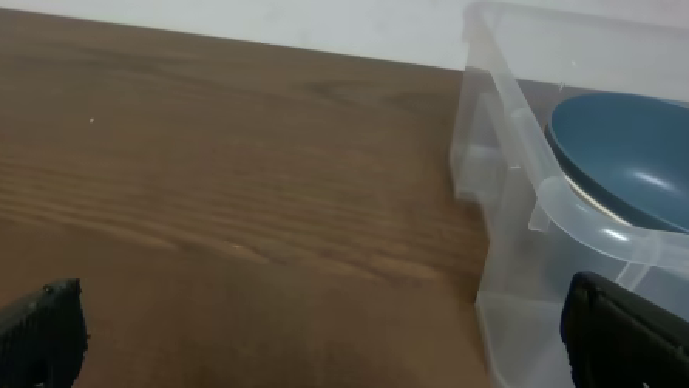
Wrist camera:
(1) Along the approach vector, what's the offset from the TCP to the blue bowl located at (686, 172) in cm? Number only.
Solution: 23.4
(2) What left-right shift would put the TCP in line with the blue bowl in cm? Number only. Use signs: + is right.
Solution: 26.6
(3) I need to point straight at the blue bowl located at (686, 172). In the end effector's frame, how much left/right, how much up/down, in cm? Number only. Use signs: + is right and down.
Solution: [26.6, 11.4]
